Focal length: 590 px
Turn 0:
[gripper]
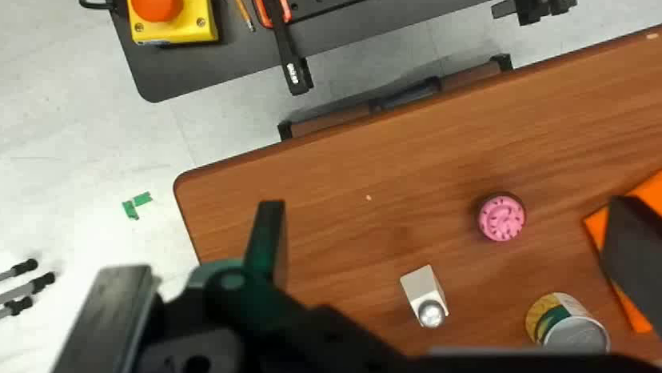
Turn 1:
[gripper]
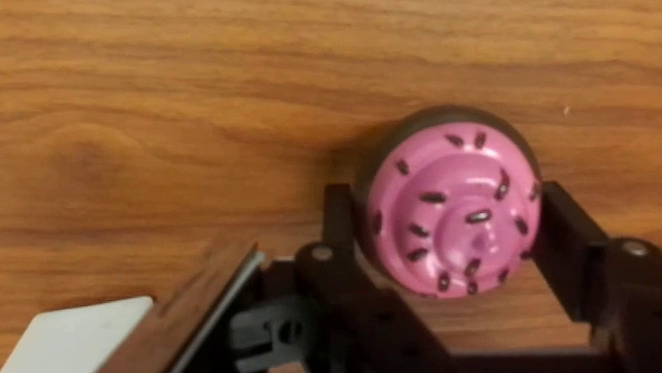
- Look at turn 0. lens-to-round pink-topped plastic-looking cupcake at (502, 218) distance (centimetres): 59.3
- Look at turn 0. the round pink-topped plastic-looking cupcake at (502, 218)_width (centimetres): 4.8
